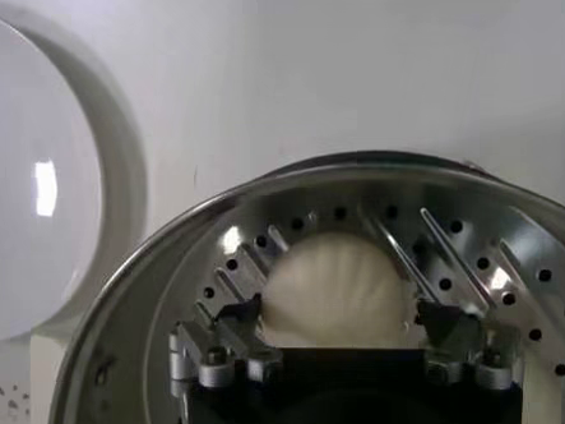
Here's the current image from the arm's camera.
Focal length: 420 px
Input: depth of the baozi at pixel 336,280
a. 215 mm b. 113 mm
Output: a
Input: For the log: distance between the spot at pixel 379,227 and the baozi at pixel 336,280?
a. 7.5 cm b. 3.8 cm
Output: b
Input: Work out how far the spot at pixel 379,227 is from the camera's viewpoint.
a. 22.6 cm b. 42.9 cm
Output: a
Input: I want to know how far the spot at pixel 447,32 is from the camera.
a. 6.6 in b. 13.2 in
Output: b
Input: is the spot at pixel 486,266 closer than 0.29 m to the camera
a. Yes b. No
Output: a
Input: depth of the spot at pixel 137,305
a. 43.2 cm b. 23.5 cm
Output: b
